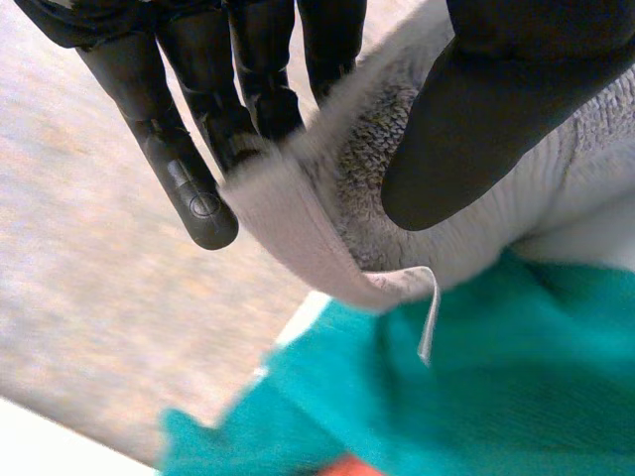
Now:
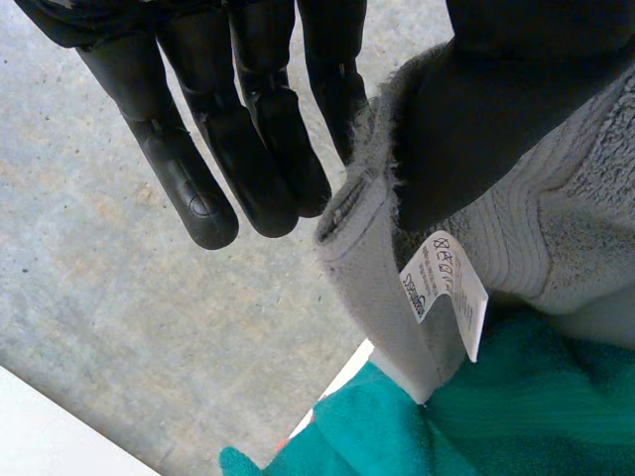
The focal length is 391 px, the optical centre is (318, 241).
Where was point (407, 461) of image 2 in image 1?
[370, 404]
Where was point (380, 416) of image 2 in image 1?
[339, 361]
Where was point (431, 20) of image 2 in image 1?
out of view
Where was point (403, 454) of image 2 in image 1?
[365, 397]
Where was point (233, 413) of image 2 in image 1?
[179, 374]
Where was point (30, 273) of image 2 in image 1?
out of view
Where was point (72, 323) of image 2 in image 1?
out of view
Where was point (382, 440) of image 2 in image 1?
[342, 385]
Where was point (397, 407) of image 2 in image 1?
[357, 349]
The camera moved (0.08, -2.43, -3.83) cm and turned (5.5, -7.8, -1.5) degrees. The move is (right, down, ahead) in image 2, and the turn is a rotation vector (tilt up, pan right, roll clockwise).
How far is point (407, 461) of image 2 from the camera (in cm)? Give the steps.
Same point in image 1: (370, 404)
Lens distortion: small
Without the rotation = (370, 404) rotated by (-5.5, 7.8, 1.5) degrees = (424, 458)
Disparity in x = 424 - 407 = 17 px
Pixels from centre = 424 - 318 = 106 px
Depth = (focal length × move right - pixels from centre × move ahead) / disparity = (391 × 0.08 - 106 × (-3.83)) / 17 = (31.28 - (-405.98)) / 17 = 437.26 / 17 = 25.7 cm
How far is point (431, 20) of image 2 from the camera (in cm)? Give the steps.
Same point in image 1: out of view, so can't triangulate
Depth ≈ 63.1 cm
